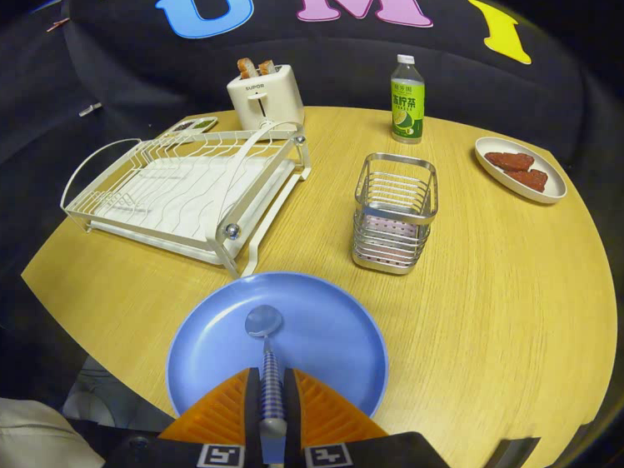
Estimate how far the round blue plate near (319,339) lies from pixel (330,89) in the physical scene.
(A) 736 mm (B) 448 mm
(A) 736 mm

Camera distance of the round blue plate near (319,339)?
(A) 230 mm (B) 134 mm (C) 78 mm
(A) 230 mm

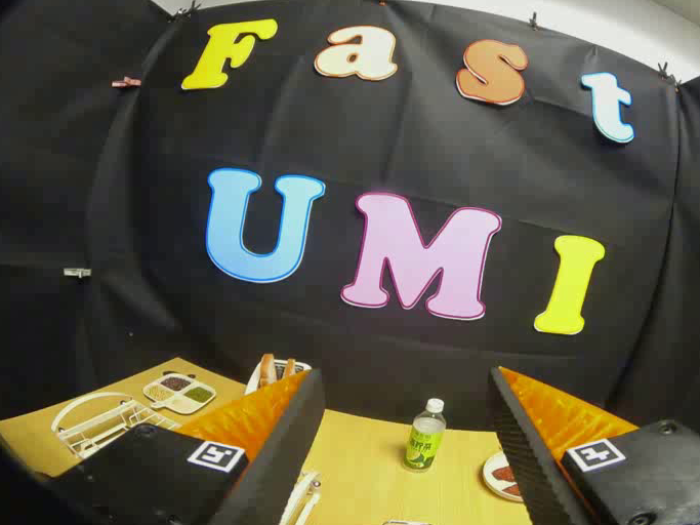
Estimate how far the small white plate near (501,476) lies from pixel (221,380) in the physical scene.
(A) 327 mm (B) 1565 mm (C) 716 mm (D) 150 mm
(C) 716 mm

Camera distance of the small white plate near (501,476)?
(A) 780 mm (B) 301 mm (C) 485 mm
(C) 485 mm

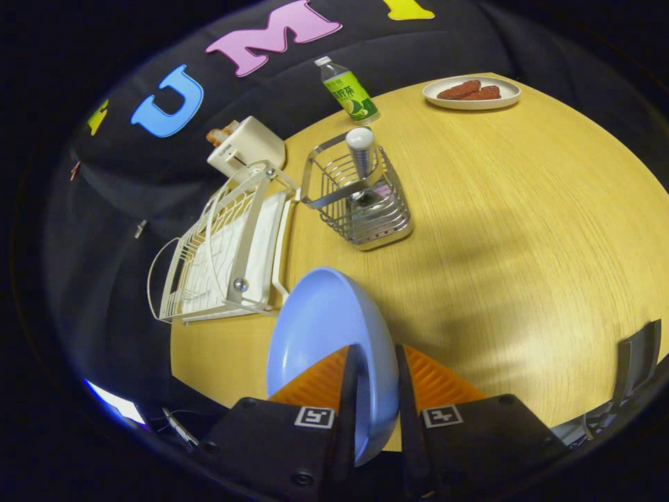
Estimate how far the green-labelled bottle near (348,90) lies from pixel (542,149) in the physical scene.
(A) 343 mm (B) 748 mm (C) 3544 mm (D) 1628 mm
(A) 343 mm

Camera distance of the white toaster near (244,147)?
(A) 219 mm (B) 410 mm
(B) 410 mm

